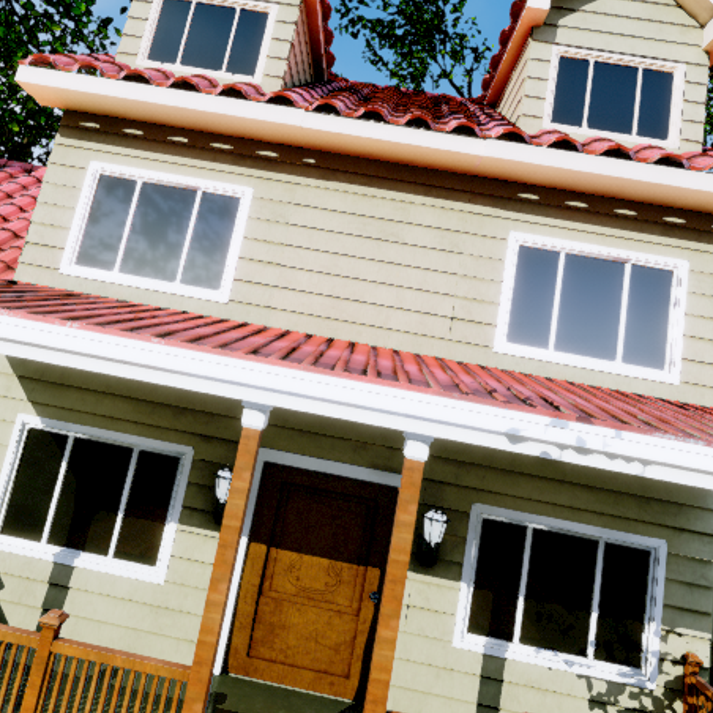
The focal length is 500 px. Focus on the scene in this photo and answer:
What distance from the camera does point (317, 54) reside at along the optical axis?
7.07 m

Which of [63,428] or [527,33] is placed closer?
[63,428]

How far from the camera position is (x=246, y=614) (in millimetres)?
5463

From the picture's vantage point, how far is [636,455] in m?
3.51

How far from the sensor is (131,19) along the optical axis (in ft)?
19.4

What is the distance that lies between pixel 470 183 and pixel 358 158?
1343 mm

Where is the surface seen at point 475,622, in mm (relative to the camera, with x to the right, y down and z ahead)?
(1205, 2672, 5452)

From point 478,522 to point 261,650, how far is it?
258cm

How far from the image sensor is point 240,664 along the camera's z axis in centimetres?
543

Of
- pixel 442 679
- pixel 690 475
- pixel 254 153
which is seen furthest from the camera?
pixel 254 153

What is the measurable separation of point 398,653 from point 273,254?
4.35m

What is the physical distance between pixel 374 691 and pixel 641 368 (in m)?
4.16

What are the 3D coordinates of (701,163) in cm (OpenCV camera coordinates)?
(369, -209, 530)

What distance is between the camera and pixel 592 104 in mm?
5840

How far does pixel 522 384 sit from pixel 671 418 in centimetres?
118

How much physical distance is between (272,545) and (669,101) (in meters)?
6.84

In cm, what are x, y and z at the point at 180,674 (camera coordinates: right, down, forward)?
(-120, 214, 364)

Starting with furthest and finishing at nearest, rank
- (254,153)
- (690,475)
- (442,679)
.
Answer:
(254,153) > (442,679) > (690,475)

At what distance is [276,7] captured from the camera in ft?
19.4

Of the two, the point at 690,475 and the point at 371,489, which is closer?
the point at 690,475

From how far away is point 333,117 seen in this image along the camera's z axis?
17.4ft

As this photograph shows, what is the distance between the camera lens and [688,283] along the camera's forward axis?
563 cm
